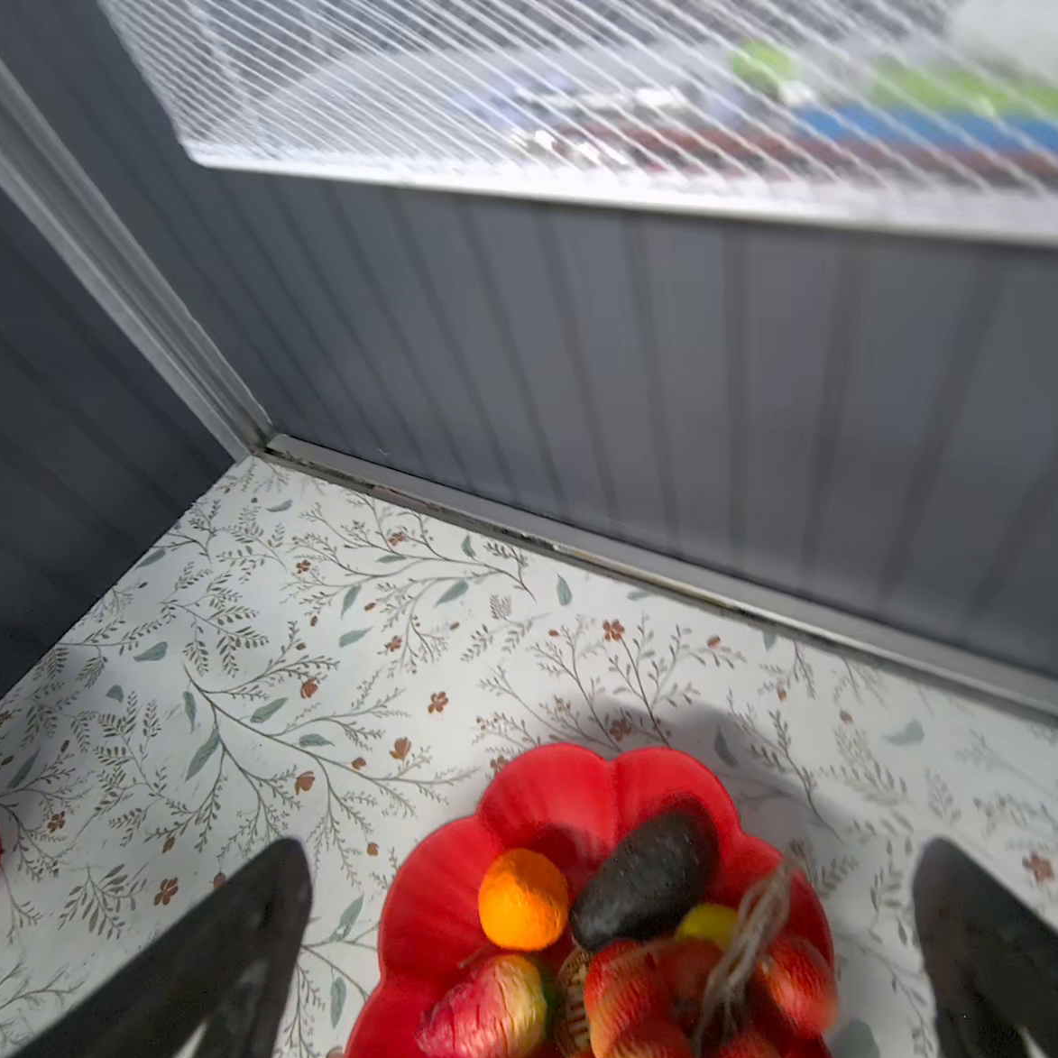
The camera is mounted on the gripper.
Suppose the camera were aimed squarely at the larger orange seen at [523, 892]. Which way, left or right, should it pan to center the red plastic strawberry seen at [751, 1046]?
A) left
B) right
Answer:
B
Which one, the larger orange seen at [523, 892] or the red plastic strawberry seen at [751, 1046], is not the rightmost of the two?
A) the red plastic strawberry
B) the larger orange
Answer:
B
